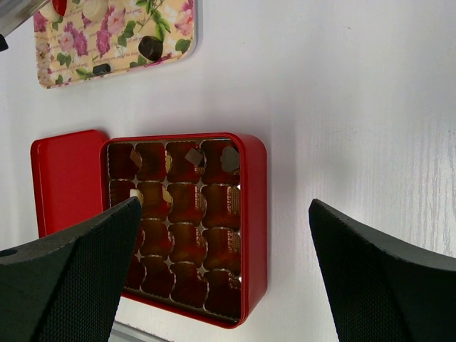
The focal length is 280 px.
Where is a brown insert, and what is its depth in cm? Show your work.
Pixel: (189, 249)
Edge pixels: (187, 224), (187, 261)
Size in pixels = 261 - 224 = 37 px
Actual size ≈ 3.9 cm
Depth = focal length * actual size / size in pixels = 280 * 3.9 / 37 = 29.5 cm
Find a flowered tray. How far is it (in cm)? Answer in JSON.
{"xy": [73, 44], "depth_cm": 40.8}
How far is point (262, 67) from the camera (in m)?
0.285
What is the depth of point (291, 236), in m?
0.285
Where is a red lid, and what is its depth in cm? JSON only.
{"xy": [65, 160], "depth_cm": 44.2}
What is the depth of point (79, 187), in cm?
43.2
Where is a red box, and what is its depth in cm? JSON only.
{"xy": [72, 176], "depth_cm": 43.8}
